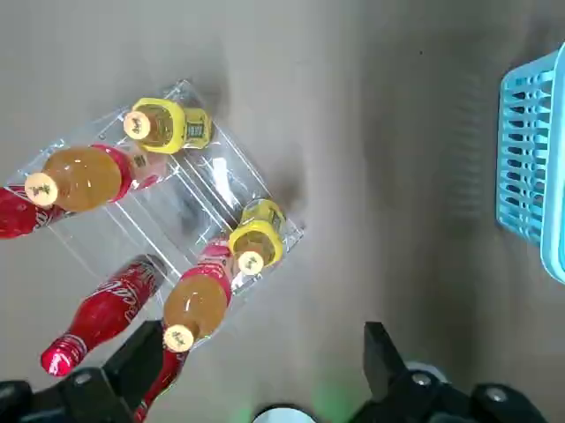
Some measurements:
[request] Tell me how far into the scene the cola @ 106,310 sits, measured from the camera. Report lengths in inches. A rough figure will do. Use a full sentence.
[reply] The cola @ 106,310 lies at roughly 13 in from the camera.
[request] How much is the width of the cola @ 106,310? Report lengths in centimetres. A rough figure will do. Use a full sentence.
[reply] The cola @ 106,310 is roughly 5 cm across.
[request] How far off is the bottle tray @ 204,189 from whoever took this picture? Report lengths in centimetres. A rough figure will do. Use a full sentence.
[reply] From where the picture was taken, the bottle tray @ 204,189 is about 58 cm away.
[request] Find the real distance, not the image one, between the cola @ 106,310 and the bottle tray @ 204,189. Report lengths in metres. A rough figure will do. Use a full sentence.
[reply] The distance from the cola @ 106,310 to the bottle tray @ 204,189 is 0.29 m.
